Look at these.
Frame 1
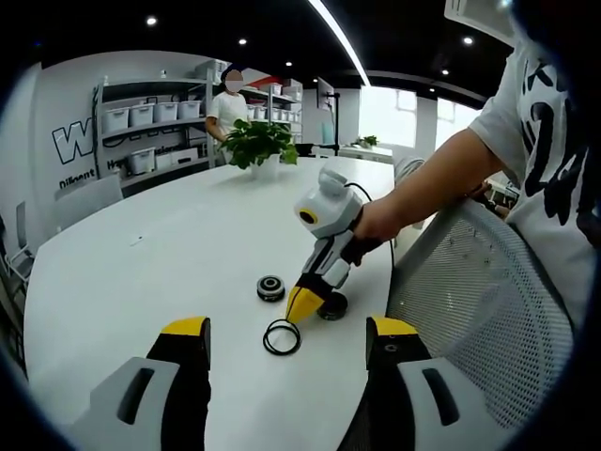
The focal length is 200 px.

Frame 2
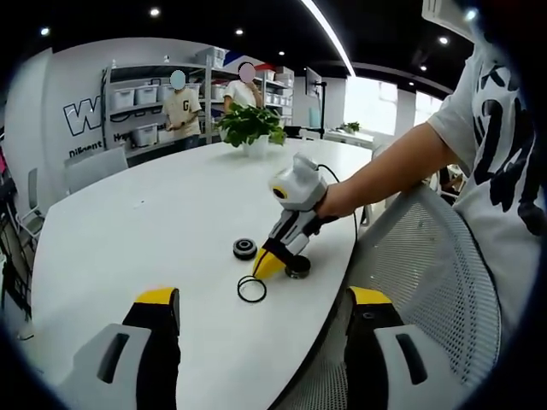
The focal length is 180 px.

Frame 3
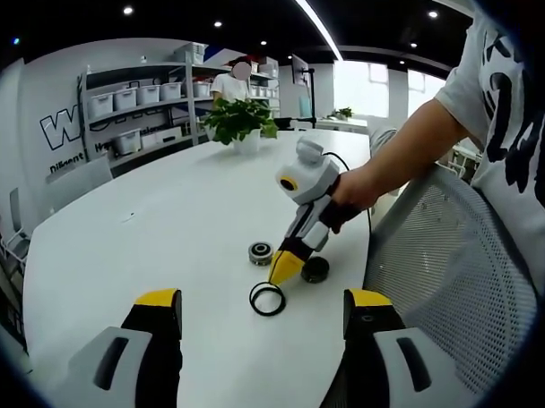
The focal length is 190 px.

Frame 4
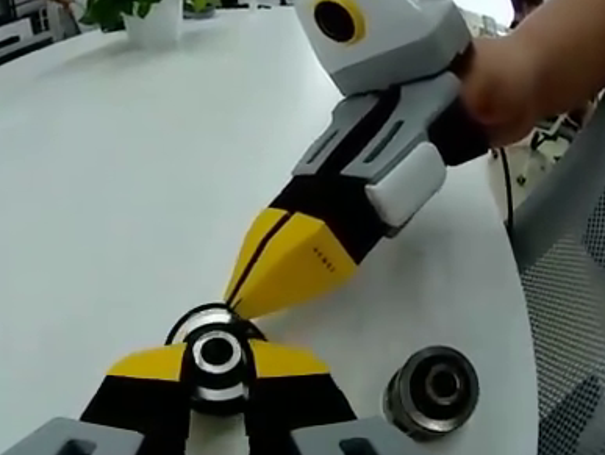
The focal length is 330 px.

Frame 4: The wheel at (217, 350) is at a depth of 12.8 centimeters.
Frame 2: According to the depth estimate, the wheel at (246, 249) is 31.2 centimeters from the camera.
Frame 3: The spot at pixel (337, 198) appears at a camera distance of 24.3 centimeters.
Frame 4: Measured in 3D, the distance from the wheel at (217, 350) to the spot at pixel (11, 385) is 10.8 centimeters.
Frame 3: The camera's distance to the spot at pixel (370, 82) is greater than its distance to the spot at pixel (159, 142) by 190.6 centimeters.
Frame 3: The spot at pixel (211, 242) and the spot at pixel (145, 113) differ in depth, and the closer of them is the spot at pixel (211, 242).
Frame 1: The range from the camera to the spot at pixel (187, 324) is 8.8 centimeters.
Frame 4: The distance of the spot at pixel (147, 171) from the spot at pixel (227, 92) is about 19.1 centimeters.
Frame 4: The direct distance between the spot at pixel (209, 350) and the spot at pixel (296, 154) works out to 19.5 centimeters.
